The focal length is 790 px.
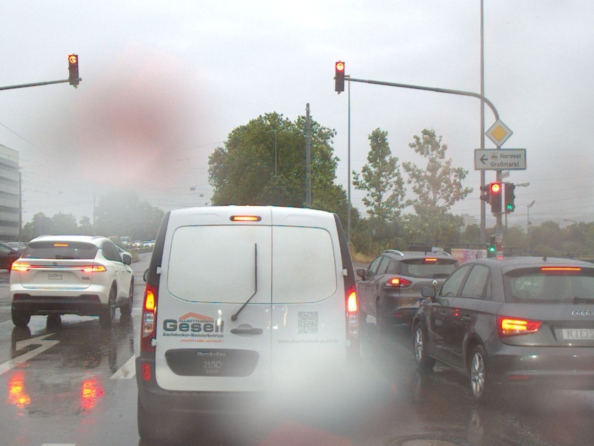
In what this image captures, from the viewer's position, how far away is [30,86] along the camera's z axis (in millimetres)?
22662

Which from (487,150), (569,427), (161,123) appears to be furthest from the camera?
(487,150)

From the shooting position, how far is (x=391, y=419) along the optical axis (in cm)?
570

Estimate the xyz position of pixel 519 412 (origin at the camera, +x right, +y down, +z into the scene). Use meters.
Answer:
(2.06, 1.67, 7.34)

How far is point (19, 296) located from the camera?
13.9 m

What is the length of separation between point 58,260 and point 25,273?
2.10 feet

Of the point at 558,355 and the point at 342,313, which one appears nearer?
the point at 342,313

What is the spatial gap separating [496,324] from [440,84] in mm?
16844

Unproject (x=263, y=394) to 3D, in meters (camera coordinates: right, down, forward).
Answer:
(-0.24, 1.17, 5.61)

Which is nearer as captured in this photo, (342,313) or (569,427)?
(342,313)

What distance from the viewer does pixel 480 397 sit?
7592mm

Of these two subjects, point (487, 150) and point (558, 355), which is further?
point (487, 150)

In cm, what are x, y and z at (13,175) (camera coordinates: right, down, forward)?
(-498, -79, 1376)

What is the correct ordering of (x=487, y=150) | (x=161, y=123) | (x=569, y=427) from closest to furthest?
(x=161, y=123) < (x=569, y=427) < (x=487, y=150)

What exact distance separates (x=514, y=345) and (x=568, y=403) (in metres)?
0.69

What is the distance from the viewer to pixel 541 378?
286 inches

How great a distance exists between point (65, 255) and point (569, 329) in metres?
9.40

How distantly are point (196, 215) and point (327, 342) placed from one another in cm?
131

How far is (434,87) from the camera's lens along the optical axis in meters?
23.7

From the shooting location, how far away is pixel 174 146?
5.77 metres

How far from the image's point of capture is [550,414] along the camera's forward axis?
718 cm

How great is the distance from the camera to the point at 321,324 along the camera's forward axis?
581 cm

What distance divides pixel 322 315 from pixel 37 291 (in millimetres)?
9438
